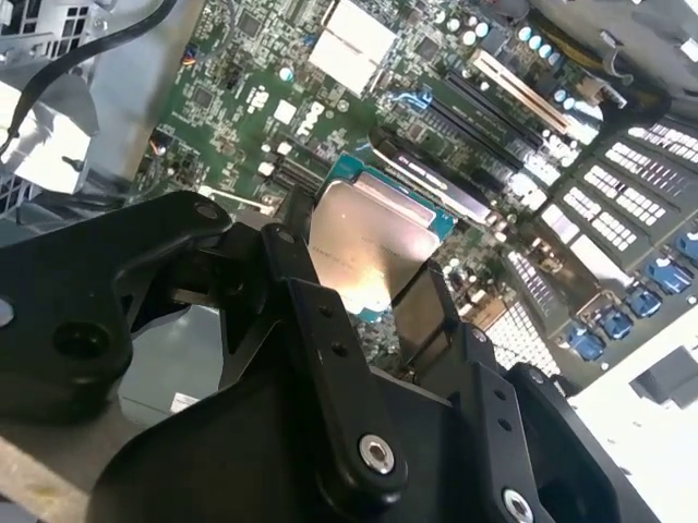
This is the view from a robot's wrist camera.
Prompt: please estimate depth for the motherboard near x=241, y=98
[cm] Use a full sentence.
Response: The depth of the motherboard near x=241, y=98 is 30.5 cm.

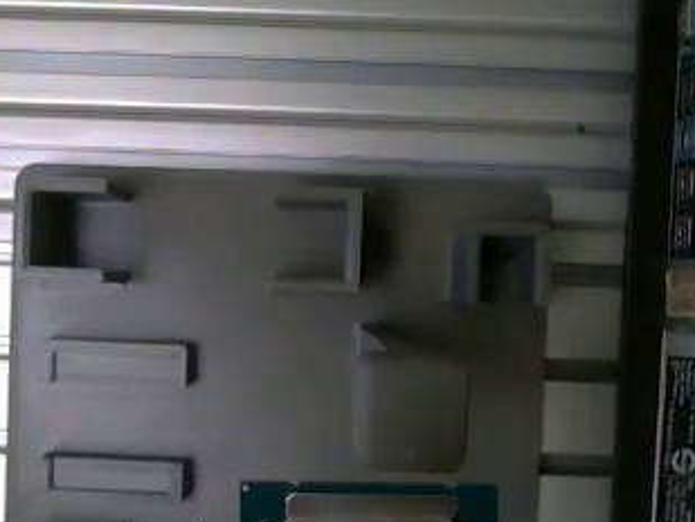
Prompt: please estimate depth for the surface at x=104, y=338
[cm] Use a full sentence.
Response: The depth of the surface at x=104, y=338 is 35.4 cm.

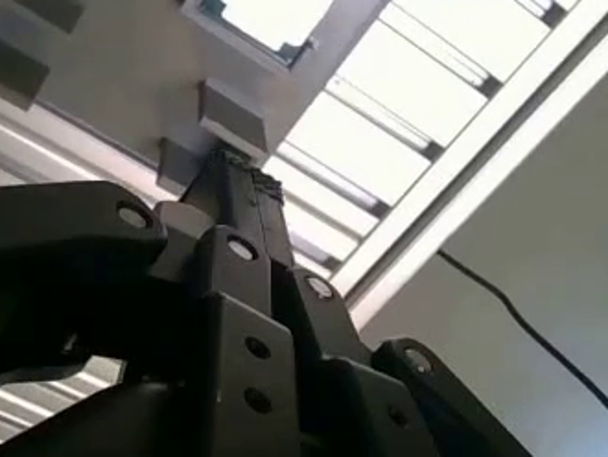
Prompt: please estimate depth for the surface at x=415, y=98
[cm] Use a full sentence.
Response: The depth of the surface at x=415, y=98 is 34.9 cm.

